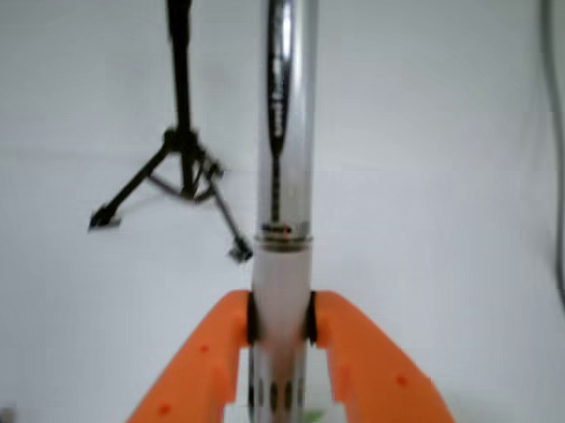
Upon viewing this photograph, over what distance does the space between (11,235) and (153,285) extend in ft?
0.578

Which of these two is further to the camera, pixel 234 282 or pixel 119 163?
pixel 119 163

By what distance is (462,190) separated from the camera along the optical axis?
20.31 inches

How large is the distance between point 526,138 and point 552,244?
163 millimetres

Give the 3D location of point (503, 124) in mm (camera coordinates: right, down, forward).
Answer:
(322, -128, 454)

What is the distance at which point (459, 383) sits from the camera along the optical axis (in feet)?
0.905

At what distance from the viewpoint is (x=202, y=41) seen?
0.378 metres

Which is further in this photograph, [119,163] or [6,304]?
[119,163]

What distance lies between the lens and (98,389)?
0.245 metres

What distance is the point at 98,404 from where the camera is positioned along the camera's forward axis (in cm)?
23.7

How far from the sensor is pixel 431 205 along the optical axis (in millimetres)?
476

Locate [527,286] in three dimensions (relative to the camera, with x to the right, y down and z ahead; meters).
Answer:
(0.303, 0.093, 0.377)

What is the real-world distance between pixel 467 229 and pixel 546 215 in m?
0.170

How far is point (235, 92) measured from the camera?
1.367 ft

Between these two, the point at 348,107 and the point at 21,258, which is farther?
the point at 348,107

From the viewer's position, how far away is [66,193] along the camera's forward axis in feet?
1.348

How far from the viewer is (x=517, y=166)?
499mm

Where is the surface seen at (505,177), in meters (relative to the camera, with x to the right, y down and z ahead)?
(0.368, -0.056, 0.511)

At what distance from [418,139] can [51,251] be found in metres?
0.486

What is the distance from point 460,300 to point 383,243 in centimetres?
10.7

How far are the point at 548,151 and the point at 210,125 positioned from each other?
0.520 m
